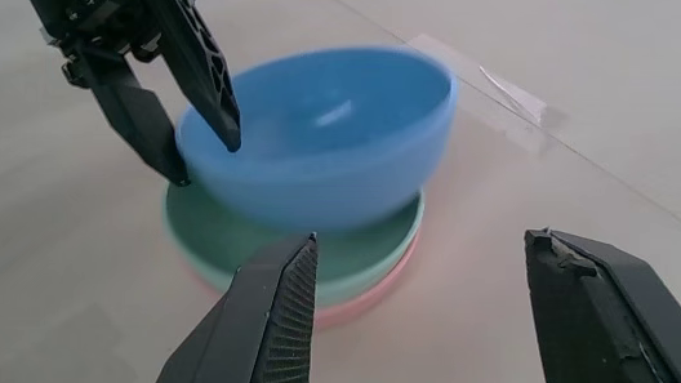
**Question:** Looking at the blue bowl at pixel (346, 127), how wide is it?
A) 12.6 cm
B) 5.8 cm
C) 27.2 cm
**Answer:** A)

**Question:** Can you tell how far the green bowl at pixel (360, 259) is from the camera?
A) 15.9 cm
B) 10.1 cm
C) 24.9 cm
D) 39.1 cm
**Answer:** C)

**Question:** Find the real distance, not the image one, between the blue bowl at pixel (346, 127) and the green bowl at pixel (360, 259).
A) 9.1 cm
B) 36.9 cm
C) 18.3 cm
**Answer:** A)

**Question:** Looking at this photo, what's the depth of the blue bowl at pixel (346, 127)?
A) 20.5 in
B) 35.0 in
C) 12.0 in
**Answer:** C)

